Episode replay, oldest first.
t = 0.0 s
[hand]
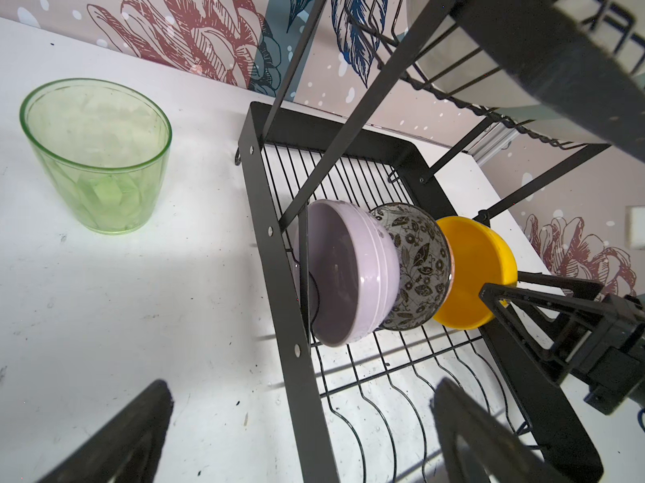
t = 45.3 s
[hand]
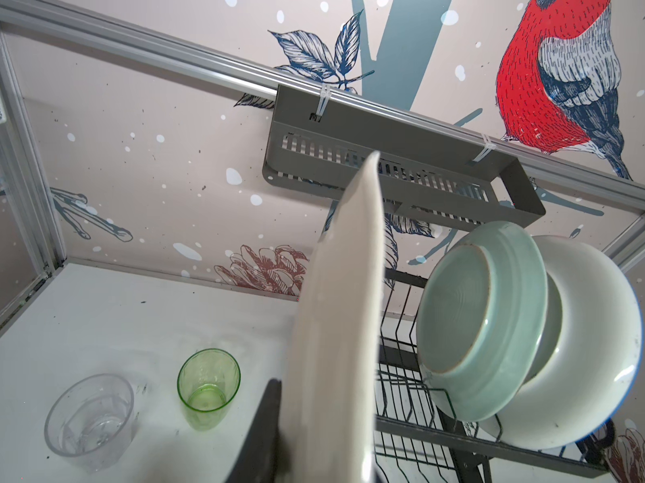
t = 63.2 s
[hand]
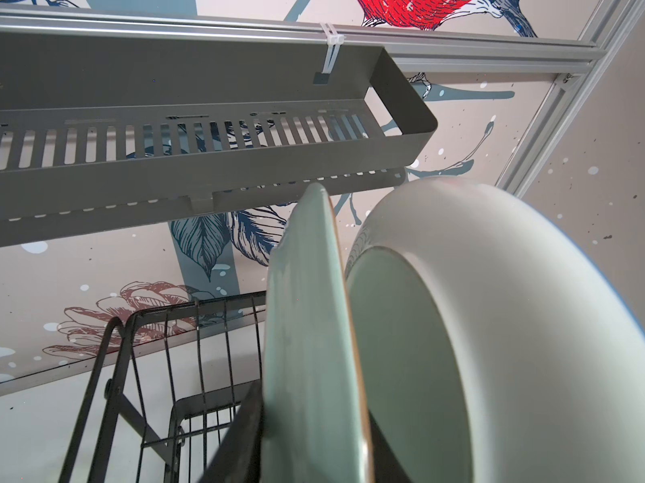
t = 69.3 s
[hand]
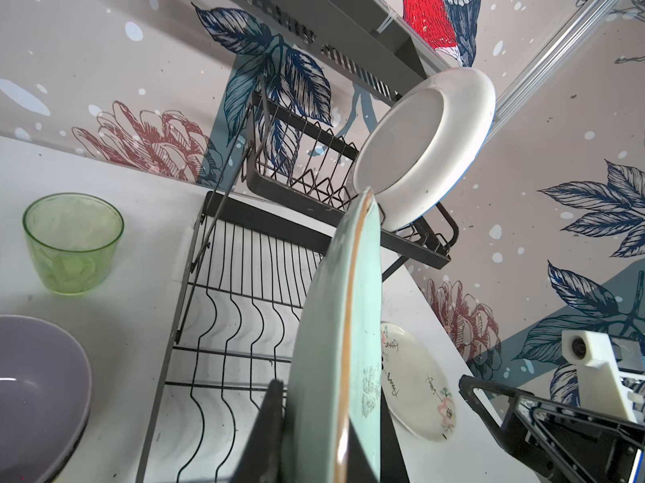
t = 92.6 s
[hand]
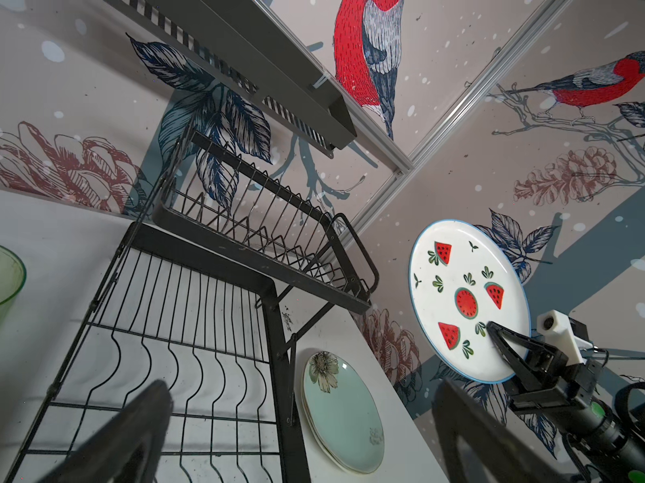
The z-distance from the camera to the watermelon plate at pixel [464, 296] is 39.8 centimetres.
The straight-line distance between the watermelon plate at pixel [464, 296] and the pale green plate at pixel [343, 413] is 31.4 centimetres.
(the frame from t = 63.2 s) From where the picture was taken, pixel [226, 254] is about 43.9 centimetres away.
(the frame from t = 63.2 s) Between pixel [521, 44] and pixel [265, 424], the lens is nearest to pixel [265, 424].
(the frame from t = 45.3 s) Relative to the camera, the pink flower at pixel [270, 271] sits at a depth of 64.0 centimetres.
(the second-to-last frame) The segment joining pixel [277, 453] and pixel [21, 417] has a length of 27.8 centimetres.
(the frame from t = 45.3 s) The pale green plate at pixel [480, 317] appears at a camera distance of 26.1 centimetres.
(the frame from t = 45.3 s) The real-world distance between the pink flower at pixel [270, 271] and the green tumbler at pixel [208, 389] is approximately 26.7 centimetres.
